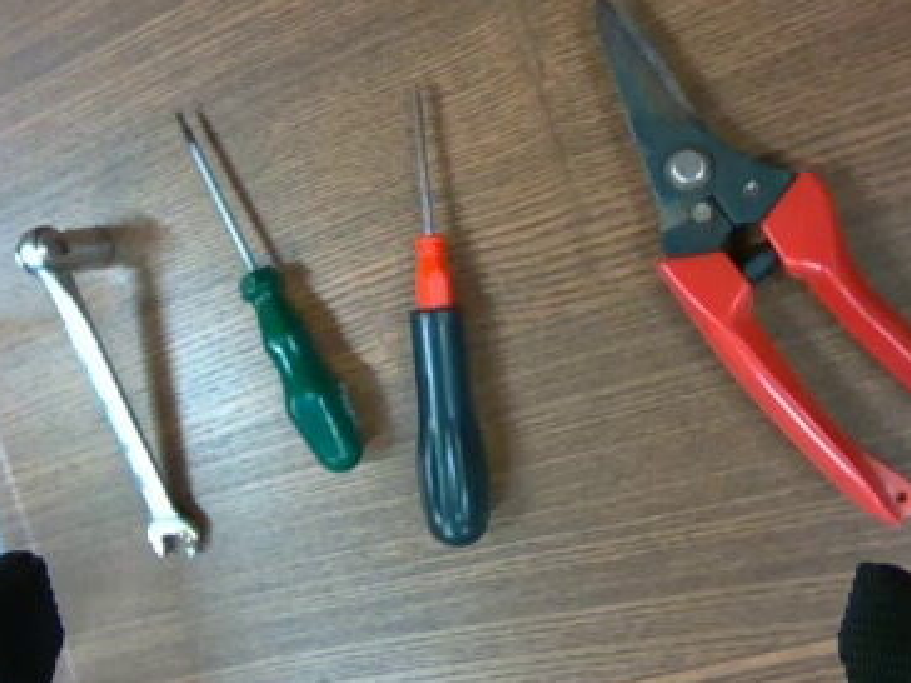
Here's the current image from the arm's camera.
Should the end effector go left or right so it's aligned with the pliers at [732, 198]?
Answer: right
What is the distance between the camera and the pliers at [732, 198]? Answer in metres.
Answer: 0.234
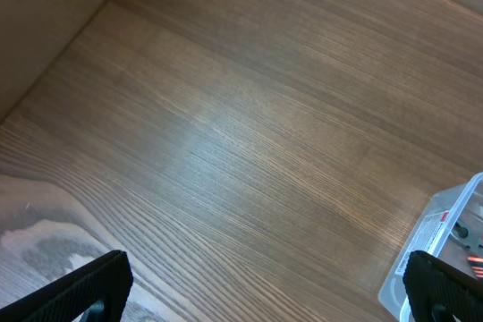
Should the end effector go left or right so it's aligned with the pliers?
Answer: right
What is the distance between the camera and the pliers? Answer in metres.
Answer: 0.363
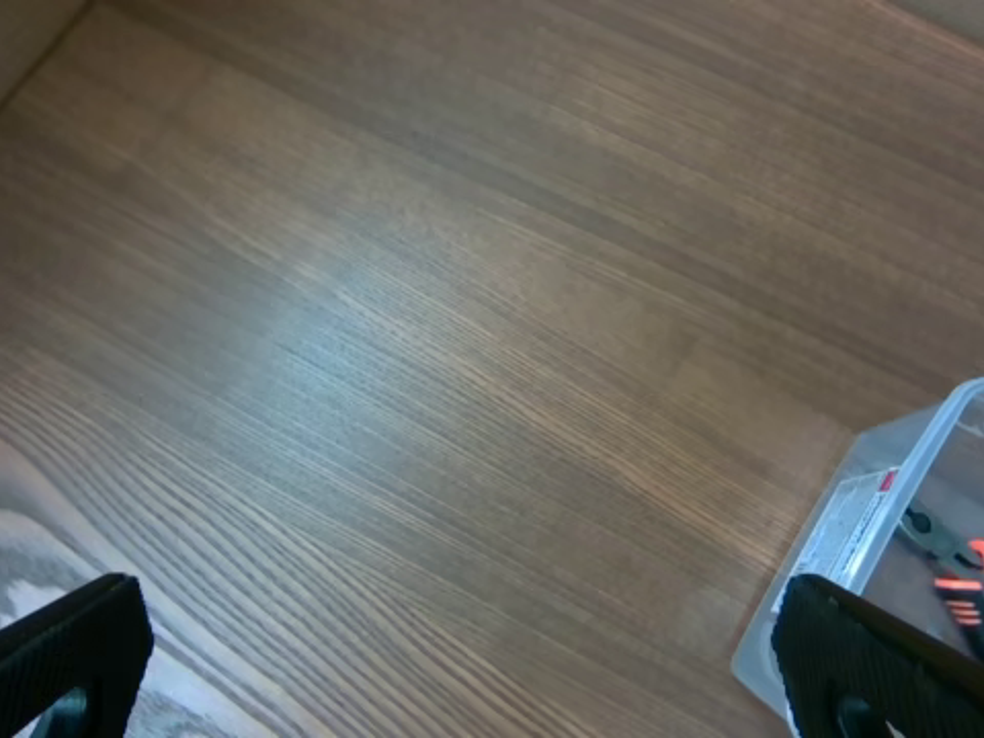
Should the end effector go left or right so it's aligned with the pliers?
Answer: right
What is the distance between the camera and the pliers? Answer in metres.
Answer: 0.363
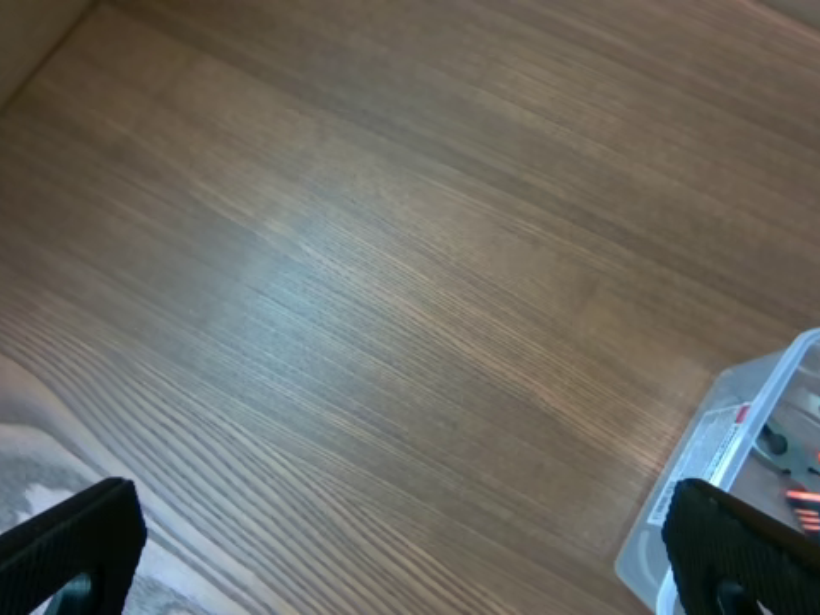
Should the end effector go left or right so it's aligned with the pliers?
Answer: right
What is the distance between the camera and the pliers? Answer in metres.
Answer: 0.363
